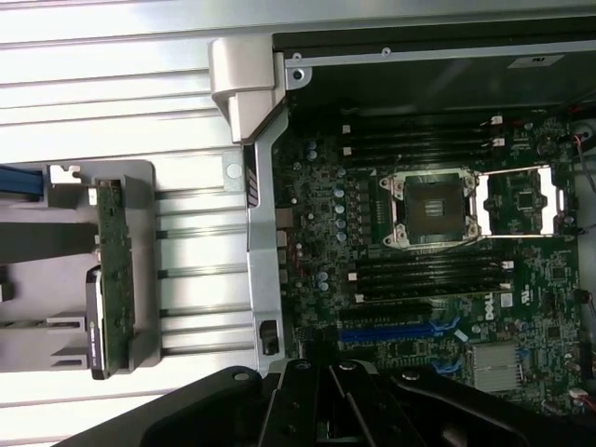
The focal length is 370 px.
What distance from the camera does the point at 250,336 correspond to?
1.221ft

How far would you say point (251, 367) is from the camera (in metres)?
0.37

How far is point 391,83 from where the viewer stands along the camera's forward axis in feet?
0.82

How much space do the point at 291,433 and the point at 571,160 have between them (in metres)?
0.41

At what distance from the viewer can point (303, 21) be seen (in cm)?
36.8

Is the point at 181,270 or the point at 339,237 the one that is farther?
the point at 181,270

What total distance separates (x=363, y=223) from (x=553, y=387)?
0.25m

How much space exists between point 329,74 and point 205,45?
20.9 centimetres

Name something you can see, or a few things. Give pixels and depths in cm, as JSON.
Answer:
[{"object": "open processor socket", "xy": [432, 209], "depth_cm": 35.3}, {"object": "motherboard", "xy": [419, 279], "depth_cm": 35.4}, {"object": "gpu", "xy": [112, 279], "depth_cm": 30.2}]

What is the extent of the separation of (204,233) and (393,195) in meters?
0.19

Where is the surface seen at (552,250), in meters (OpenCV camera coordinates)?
(0.253, 0.022, 0.359)

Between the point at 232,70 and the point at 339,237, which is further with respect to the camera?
the point at 339,237

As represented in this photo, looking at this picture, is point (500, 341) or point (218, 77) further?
point (500, 341)

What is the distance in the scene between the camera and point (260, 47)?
0.20 meters

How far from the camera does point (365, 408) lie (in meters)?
0.09

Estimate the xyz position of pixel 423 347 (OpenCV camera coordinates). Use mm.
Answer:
(124, 117, 357)

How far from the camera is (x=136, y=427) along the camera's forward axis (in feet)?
0.25

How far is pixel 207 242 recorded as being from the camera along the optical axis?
1.217 ft
